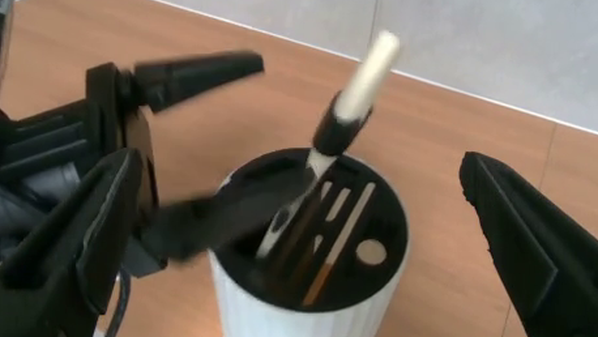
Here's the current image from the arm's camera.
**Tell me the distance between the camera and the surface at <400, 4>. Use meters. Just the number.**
0.613

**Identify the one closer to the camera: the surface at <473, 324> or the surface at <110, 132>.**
surface at <110, 132>

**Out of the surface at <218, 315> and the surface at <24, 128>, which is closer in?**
surface at <24, 128>

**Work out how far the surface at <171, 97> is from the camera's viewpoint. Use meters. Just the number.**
0.261

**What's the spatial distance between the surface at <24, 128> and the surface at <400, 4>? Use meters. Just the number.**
0.535

